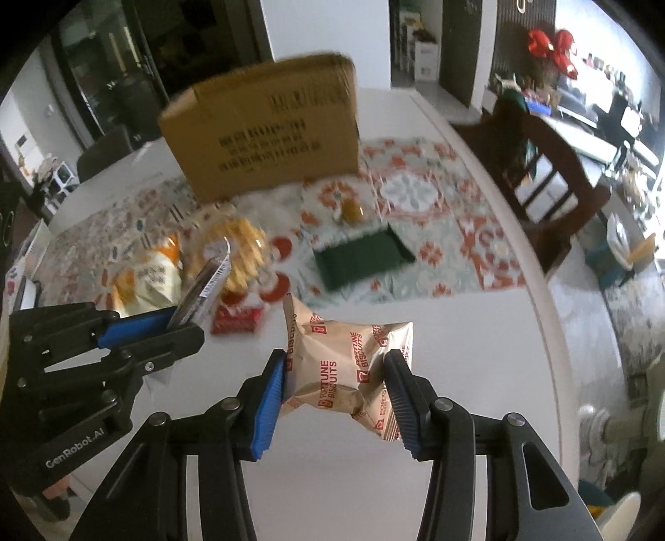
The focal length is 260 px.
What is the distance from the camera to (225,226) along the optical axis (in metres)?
0.260

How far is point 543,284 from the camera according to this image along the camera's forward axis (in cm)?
21.8

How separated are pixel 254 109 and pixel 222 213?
0.147 meters

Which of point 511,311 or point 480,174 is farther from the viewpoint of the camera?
point 480,174

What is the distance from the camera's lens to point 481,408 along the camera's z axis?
0.570ft

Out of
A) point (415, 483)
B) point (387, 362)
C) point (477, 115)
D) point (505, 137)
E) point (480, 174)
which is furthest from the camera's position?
point (477, 115)

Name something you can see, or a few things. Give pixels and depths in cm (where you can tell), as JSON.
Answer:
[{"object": "dark wooden chair", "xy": [549, 183]}, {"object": "patterned floral runner", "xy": [449, 233], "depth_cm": 26.2}, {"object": "red bow decoration", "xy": [554, 49]}, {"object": "white table", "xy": [478, 346], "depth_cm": 20.1}]

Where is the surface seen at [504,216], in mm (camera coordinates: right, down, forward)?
(215, -90, 268)

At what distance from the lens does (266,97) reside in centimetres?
20.6

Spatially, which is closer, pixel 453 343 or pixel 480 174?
pixel 453 343

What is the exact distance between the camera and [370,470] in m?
0.162

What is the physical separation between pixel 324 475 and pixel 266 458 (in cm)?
4.9

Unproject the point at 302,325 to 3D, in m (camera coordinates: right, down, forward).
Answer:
(-0.016, 0.018, 0.119)

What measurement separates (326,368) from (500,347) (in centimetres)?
18.2

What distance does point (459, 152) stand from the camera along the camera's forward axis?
340mm

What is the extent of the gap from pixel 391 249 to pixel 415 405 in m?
0.189

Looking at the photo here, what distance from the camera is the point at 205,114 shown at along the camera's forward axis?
0.673ft

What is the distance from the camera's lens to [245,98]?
0.202 m
